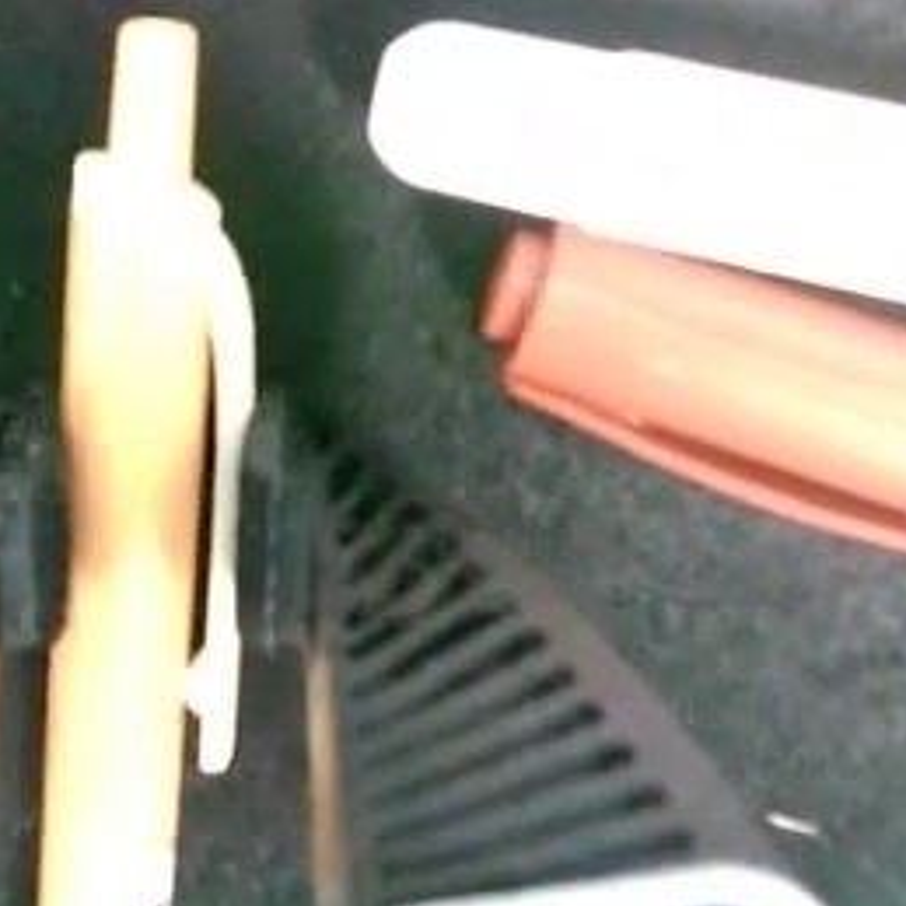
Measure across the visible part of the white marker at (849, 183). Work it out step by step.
True span ≈ 1.4 cm
Endpoints: (829, 283), (867, 95)
Apparent span = √((867 - 829)² + (283 - 95)²) = 192 px
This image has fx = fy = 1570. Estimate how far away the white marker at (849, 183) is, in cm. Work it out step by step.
Depth = focal length · true span / apparent span = 1570 · 1.4 / 192 = 11.4 cm
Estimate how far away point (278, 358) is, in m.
0.12
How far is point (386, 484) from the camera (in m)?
0.12
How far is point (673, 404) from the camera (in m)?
0.11
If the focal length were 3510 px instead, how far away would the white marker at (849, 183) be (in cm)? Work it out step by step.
Depth = focal length · true span / apparent span = 3510 · 1.4 / 192 = 25.6 cm
